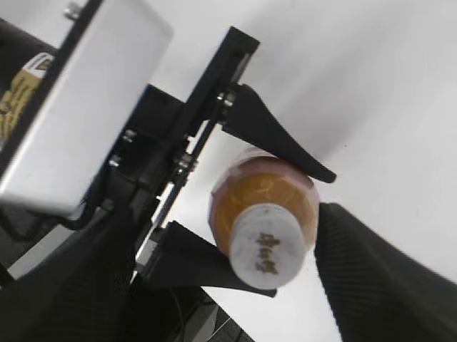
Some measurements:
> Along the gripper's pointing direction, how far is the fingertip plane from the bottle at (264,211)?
1.9 centimetres.
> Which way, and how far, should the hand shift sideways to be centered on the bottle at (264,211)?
Right by 1.5 centimetres.
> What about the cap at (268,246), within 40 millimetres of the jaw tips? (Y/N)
Y.
